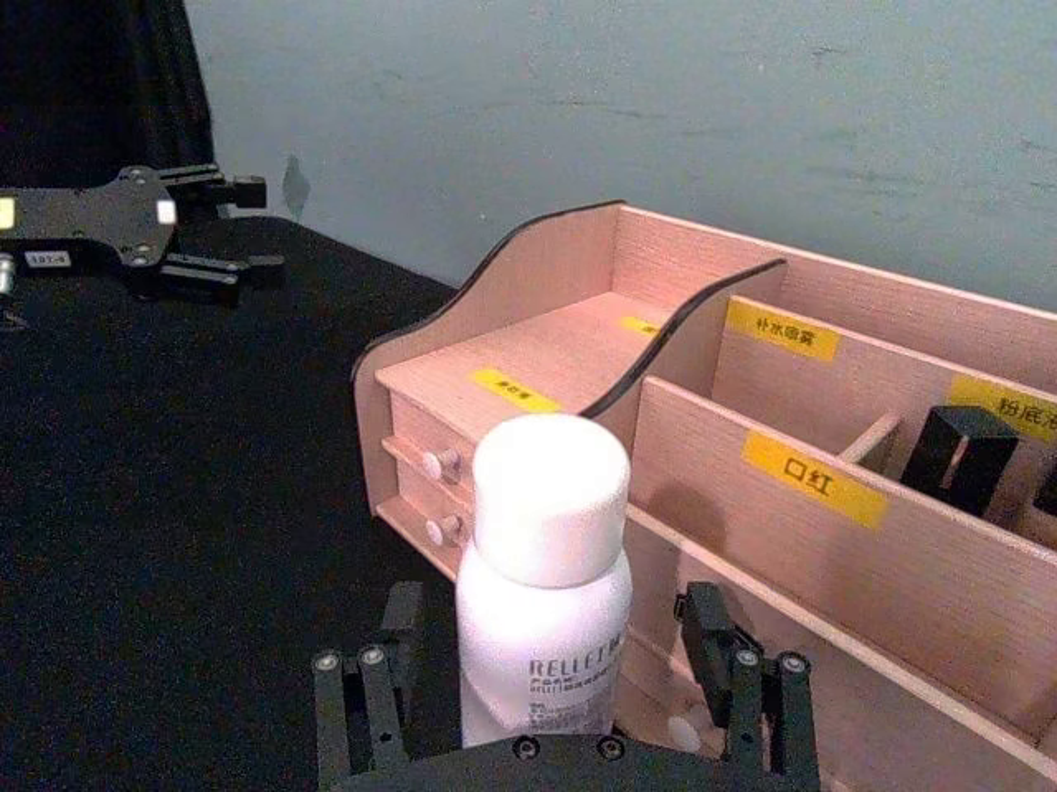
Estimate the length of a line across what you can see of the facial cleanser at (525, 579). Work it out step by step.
Actual size ~ 4.2 cm
Edge pixels: (456, 581), (631, 578)
Apparent size = sqrt((631 - 456)**2 + (581 - 578)**2) = 175 px
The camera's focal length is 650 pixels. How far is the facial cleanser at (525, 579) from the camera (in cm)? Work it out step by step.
Depth = focal length * actual size / apparent size = 650 * 4.2 / 175 = 15.6 cm
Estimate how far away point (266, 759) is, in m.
0.228
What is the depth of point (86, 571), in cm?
30.1
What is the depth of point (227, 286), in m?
0.330
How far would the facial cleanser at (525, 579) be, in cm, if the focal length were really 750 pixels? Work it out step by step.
Depth = focal length * actual size / apparent size = 750 * 4.2 / 175 = 18.0 cm
